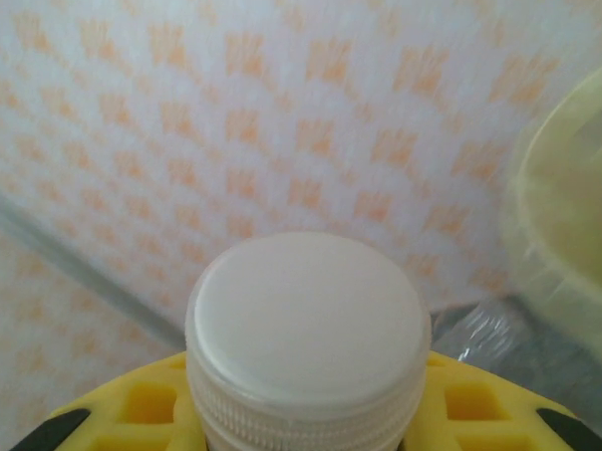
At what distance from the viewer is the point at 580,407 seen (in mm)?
398

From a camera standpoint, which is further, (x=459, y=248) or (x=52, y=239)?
(x=52, y=239)

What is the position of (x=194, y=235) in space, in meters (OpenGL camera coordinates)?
(-0.182, -0.017, -0.675)

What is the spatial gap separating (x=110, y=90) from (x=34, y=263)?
1.569 ft

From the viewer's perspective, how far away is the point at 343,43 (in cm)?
38.4

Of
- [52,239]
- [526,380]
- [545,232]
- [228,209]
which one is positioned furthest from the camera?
[52,239]

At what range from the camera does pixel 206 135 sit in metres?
0.516

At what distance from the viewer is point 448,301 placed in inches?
23.55

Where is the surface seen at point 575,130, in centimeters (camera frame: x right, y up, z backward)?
(20.1, 6.9, -27.6)

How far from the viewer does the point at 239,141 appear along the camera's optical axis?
0.507m

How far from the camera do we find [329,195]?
526mm

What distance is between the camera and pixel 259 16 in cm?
38.9

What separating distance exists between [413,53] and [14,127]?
61.3 cm

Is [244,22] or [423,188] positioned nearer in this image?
[244,22]

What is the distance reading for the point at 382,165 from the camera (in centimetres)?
46.9

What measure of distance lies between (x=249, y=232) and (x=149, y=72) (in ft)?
0.888

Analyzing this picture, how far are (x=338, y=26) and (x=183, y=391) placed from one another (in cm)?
38.2

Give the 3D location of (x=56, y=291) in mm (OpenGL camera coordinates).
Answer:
(-501, -135, -806)

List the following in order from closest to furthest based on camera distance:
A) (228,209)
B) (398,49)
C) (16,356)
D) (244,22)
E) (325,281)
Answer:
(325,281) < (398,49) < (244,22) < (228,209) < (16,356)

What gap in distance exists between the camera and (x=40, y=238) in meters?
0.802

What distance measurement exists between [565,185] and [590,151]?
1.70 inches

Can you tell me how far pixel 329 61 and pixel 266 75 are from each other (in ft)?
0.245

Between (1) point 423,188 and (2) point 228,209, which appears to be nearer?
(1) point 423,188
